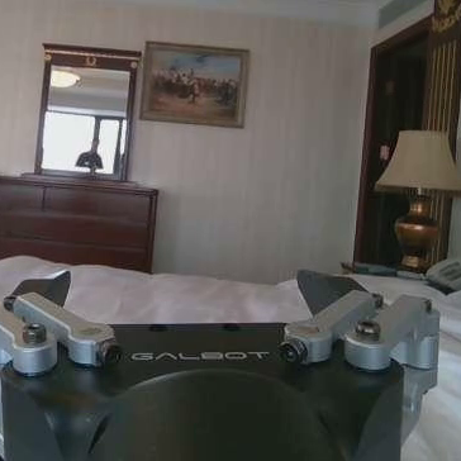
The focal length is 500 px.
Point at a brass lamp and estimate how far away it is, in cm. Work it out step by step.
Location: (422, 165)
Endpoints: (397, 238), (445, 134)
Apparent span = √((445 − 397)² + (238 − 134)²) = 115 px
Real span ≈ 57.0 cm
Depth = focal length × real span ÷ apparent span = 500 × 57.0 ÷ 115 = 247.8 cm
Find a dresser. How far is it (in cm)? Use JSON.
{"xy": [75, 222], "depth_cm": 328.2}
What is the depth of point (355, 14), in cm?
382.4
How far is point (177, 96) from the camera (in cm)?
377.3
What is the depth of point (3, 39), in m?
3.754
